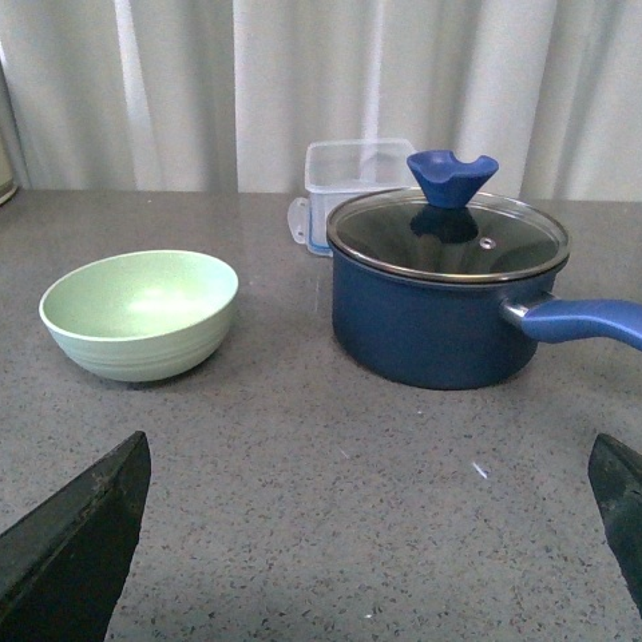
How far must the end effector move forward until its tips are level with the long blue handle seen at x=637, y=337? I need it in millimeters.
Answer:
148 mm
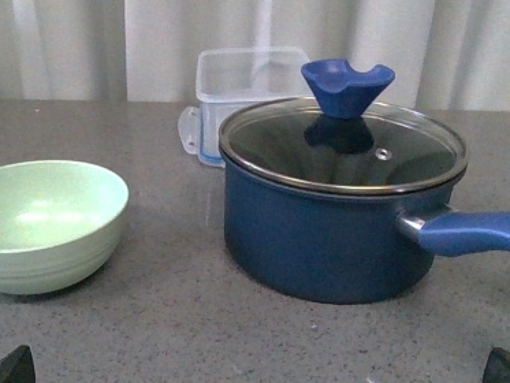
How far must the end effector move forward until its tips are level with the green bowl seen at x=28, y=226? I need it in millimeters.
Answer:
304 mm
